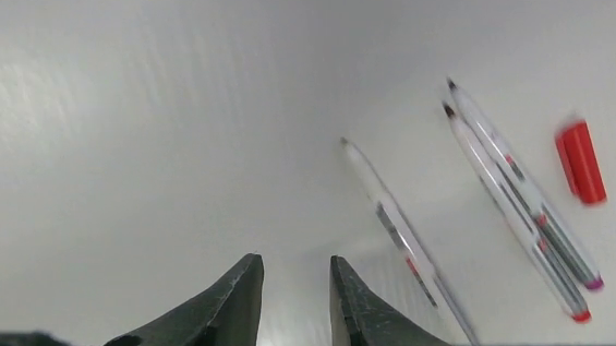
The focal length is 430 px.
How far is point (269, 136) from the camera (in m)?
0.19
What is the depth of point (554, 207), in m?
0.22
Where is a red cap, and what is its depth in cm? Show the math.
Pixel: (574, 144)
Opposite edges: (568, 125), (591, 205)
Size in the image = √((591 − 568)² + (205 − 125)²) = 83 px
Real size ≈ 4.2 cm
Distance = focal length × real size ÷ size in the image = 430 × 4.2 ÷ 83 = 21.8 cm
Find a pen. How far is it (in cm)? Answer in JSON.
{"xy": [540, 210], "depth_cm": 20.8}
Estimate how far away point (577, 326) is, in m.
0.23
